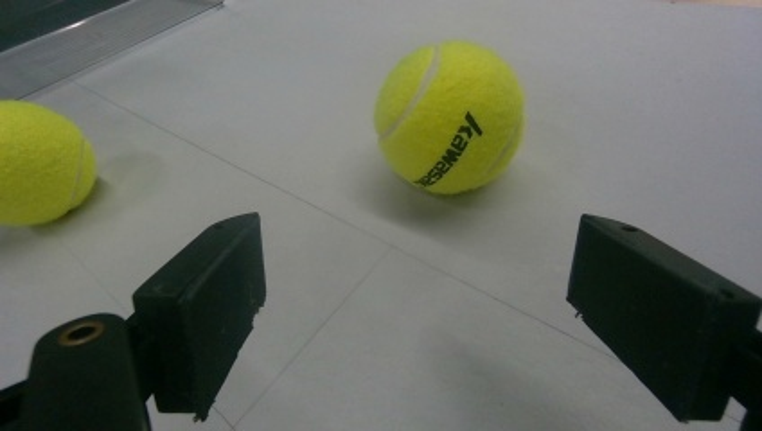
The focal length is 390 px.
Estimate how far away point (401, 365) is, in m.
0.141
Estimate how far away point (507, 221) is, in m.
0.179
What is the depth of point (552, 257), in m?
0.163
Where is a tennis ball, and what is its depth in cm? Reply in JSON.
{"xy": [448, 119], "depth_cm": 15.3}
